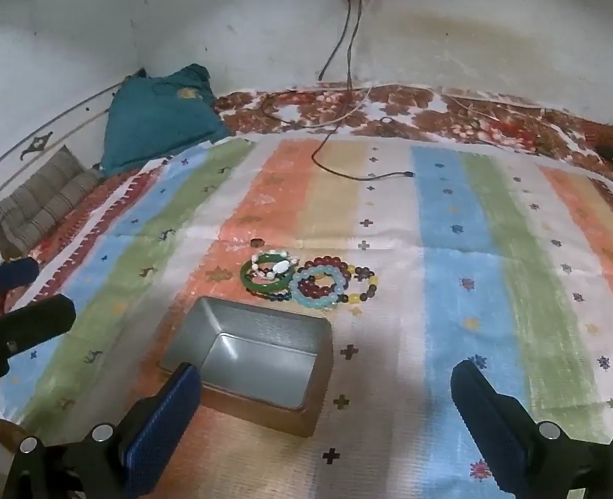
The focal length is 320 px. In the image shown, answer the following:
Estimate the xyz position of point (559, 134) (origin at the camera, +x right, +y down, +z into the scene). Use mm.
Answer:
(774, -391, 696)

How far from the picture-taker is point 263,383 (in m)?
0.297

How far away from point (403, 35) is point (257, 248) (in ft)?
2.913

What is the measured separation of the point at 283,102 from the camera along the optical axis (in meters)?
0.978

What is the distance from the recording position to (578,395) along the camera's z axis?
21.9 cm

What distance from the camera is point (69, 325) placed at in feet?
0.369

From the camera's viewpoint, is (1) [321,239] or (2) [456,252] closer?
(2) [456,252]

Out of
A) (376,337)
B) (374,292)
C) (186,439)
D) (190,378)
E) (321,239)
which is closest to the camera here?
(190,378)

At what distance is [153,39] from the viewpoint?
1.005 m

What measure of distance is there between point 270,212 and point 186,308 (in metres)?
0.228

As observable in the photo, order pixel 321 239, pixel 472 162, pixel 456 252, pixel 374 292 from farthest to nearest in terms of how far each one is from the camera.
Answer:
pixel 472 162, pixel 321 239, pixel 456 252, pixel 374 292

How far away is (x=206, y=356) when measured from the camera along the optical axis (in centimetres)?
32.1

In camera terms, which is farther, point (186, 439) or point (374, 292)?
point (374, 292)

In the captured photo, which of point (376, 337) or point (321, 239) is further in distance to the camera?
point (321, 239)

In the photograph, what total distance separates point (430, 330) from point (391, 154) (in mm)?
469

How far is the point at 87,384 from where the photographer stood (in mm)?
300

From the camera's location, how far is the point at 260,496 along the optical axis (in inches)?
7.98

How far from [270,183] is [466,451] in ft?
1.805

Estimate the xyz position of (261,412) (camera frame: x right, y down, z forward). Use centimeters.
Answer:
(-4.0, 13.4, 23.5)

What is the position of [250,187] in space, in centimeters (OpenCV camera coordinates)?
(-11.1, -12.3, 61.1)

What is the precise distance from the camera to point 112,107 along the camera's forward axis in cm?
95.2

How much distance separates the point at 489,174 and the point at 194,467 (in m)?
0.726

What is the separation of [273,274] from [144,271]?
0.726ft
